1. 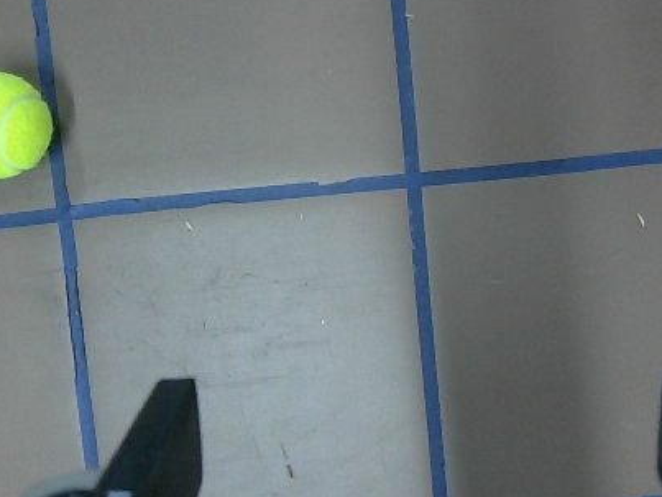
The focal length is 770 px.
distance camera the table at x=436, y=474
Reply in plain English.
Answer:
I'd say 0.532 m.
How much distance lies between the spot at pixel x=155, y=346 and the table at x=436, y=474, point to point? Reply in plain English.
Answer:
Looks like 0.211 m.
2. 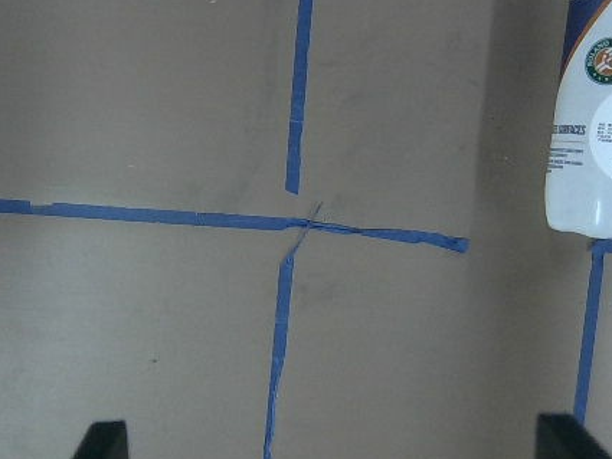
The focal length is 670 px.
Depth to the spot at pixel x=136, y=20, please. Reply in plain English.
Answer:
Depth: 0.467 m.
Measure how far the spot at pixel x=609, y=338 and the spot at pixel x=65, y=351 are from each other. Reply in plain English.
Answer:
Around 0.413 m, point to point.
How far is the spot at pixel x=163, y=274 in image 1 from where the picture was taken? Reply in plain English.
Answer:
Its depth is about 0.531 m.
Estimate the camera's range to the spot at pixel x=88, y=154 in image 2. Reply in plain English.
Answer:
It's roughly 0.476 m from the lens.
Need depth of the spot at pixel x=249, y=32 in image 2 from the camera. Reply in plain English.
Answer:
That's 0.475 m.
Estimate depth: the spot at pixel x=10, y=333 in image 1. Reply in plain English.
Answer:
Maybe 0.544 m.
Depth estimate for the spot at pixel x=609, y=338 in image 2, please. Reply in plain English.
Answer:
About 0.531 m from the camera.
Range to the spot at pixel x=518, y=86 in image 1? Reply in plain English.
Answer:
It's about 0.497 m away.
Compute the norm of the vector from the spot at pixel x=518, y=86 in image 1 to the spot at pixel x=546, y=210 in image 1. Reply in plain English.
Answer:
~0.085 m
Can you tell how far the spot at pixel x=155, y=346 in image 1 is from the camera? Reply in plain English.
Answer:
0.537 m.
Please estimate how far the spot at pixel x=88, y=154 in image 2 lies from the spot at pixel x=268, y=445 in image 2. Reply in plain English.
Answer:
My estimate is 0.256 m.
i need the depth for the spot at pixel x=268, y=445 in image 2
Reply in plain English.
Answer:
Estimated at 0.516 m.
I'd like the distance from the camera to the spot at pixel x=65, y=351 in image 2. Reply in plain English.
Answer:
The spot at pixel x=65, y=351 in image 2 sits about 0.493 m away.
